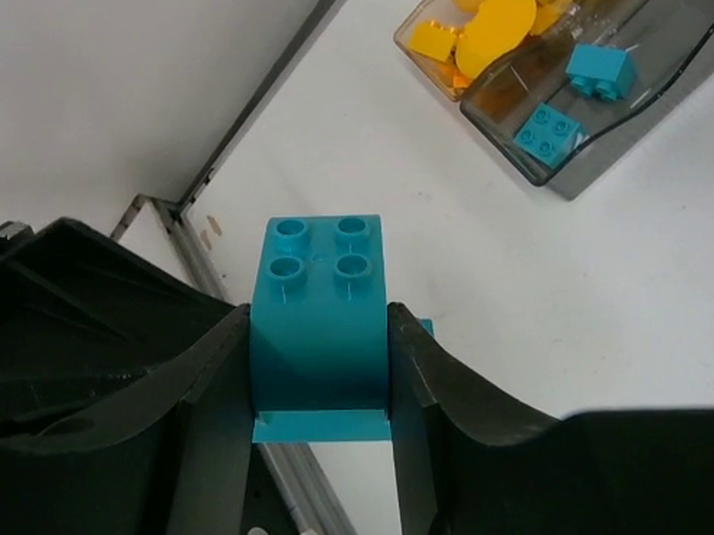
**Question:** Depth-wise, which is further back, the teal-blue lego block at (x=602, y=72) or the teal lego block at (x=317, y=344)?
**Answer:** teal-blue lego block

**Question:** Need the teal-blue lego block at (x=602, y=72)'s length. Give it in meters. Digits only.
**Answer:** 0.043

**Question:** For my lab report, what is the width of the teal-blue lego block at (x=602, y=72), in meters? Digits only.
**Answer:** 0.028

